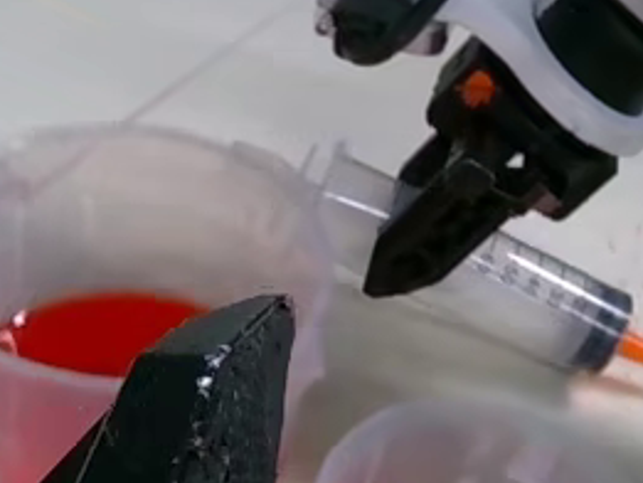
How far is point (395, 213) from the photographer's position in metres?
0.32

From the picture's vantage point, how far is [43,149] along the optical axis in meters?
0.26

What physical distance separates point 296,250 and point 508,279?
123 millimetres

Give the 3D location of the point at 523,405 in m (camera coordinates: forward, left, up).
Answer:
(0.355, -0.075, -0.061)

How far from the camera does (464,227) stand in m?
0.31

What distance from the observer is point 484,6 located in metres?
0.27

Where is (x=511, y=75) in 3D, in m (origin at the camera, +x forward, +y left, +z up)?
(0.280, -0.055, 0.049)

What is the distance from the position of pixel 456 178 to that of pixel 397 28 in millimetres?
51

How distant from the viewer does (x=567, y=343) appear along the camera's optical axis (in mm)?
355

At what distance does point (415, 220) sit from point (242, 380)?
0.755 ft

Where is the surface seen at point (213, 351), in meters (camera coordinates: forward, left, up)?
(0.081, 0.009, -0.009)

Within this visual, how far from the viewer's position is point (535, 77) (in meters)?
0.27

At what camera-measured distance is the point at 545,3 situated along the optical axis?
273 mm

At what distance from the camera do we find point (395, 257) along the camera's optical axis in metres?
0.32

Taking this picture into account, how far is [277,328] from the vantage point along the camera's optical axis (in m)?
0.10

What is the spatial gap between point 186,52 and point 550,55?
29.1 centimetres
